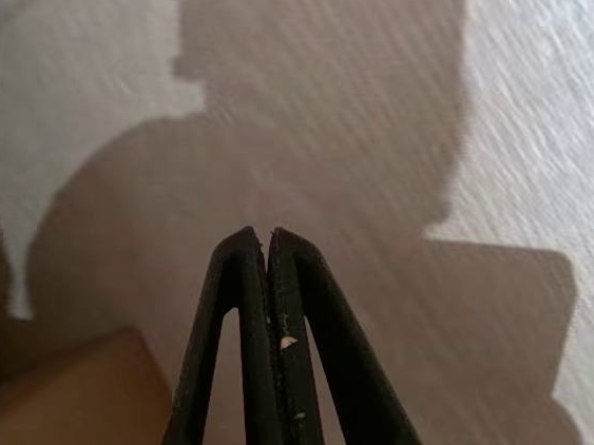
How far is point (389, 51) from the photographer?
0.171 meters

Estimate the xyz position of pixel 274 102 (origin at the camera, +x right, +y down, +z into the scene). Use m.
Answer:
(-0.006, -0.031, 0.178)

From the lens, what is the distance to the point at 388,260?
18.0cm

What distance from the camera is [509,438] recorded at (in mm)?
183

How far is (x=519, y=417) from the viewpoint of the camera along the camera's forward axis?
181 millimetres

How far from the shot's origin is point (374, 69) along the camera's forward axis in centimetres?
17.2

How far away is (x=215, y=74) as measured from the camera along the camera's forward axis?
0.179m

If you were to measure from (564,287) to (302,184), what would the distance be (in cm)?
6.9

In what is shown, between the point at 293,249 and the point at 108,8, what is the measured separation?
0.097 m

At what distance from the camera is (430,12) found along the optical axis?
6.58 inches

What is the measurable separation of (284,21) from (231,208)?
50 millimetres

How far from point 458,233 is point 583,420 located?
0.058m

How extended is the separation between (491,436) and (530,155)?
74 millimetres

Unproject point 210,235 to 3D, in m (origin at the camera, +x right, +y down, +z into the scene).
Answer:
(-0.025, 0.004, 0.187)

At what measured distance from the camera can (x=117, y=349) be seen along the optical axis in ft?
0.619

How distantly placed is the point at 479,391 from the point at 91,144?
4.93 inches

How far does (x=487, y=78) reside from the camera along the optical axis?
0.548 feet

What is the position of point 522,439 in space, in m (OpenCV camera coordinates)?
(0.059, 0.057, 0.182)
